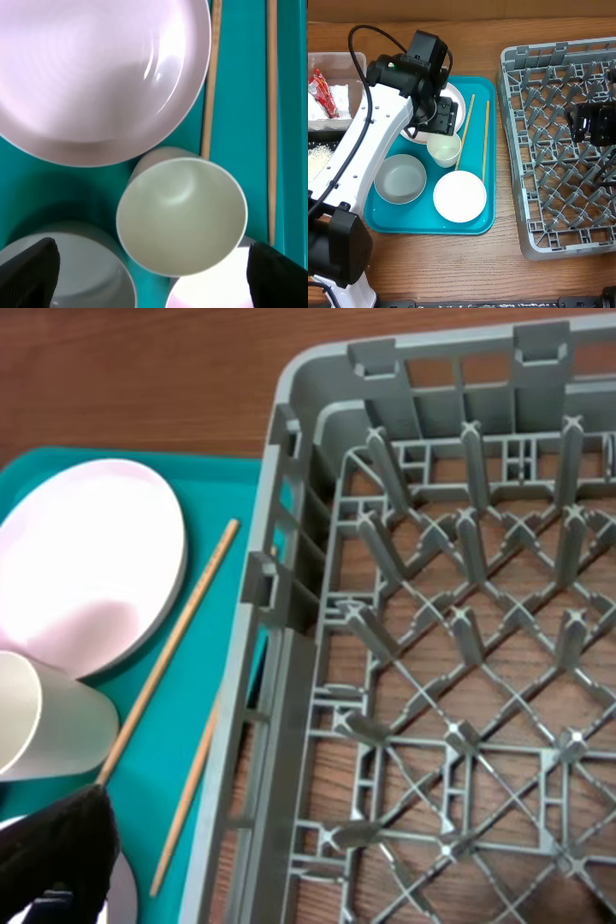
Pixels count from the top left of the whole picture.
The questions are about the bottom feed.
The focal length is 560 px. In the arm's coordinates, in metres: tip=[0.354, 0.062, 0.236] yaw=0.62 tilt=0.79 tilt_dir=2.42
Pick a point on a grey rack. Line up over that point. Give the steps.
Grey rack: pixel (538, 348)
Where the gripper would land: (471, 812)
Gap right in the image ≈ 0.054 m
Gap up in the image ≈ 0.246 m
Image right, in the arm's axes = (cos(yaw), sin(yaw)) = (cos(0.62), sin(0.62)) = (0.814, 0.581)
Image up, in the arm's axes = (-sin(yaw), cos(yaw)) = (-0.581, 0.814)
Move = gap right × image right + gap up × image up = 0.054 × (0.814, 0.581) + 0.246 × (-0.581, 0.814) = (-0.099, 0.232) m
Target = tip + move = (0.354, 0.062) + (-0.099, 0.232) = (0.255, 0.294) m
Distance to move = √((-0.099)² + 0.232²) = 0.252 m
Already lined up (within 0.02 m)? 0.252 ≥ 0.02, so no
